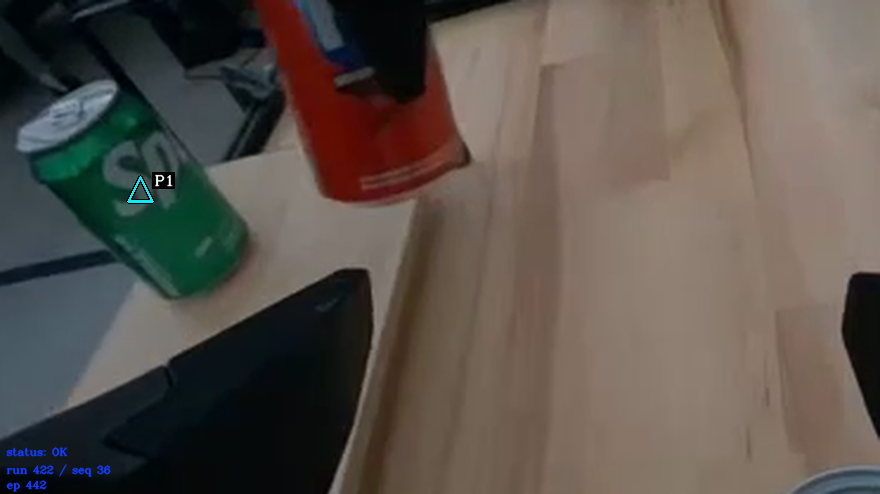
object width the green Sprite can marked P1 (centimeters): 6.5
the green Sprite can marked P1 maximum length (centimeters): 13.0
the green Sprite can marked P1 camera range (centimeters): 39.5
